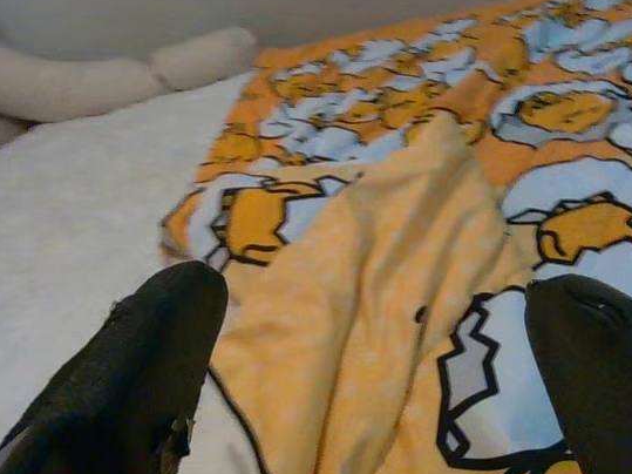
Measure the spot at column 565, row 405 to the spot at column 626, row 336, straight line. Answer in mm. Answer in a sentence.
The distance of the spot at column 565, row 405 from the spot at column 626, row 336 is about 22 mm.
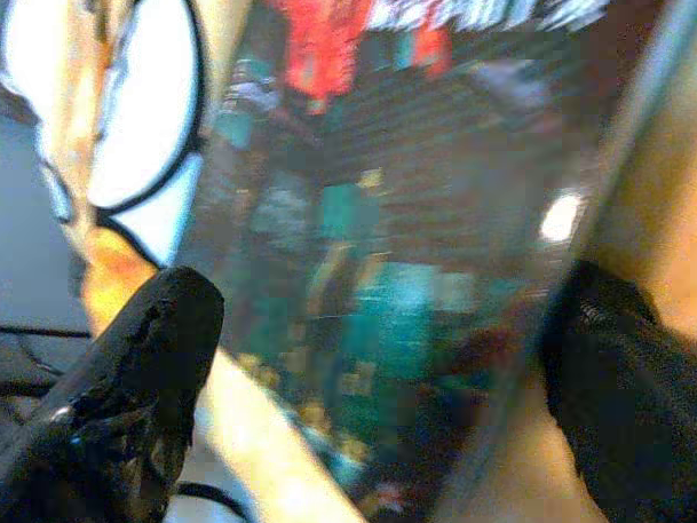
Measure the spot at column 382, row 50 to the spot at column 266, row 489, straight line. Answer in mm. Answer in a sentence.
The distance of the spot at column 382, row 50 from the spot at column 266, row 489 is about 132 mm.
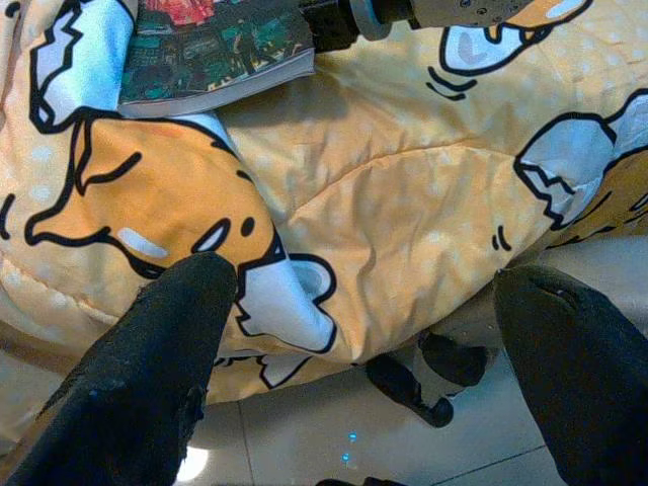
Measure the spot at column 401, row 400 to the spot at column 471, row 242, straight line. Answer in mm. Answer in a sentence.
The distance of the spot at column 401, row 400 from the spot at column 471, row 242 is about 497 mm.
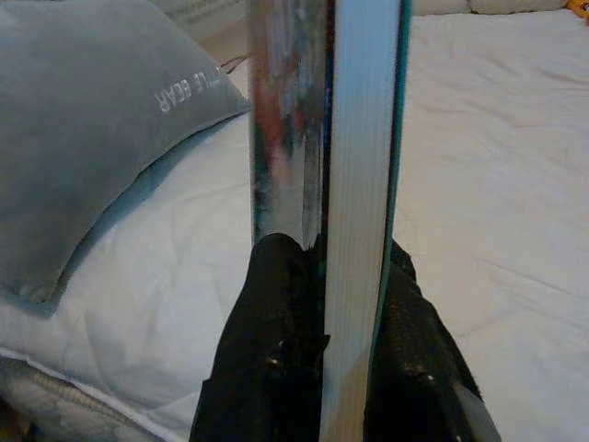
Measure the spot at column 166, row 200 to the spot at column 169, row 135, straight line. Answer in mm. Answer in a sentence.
The distance of the spot at column 166, row 200 from the spot at column 169, row 135 is about 88 mm.
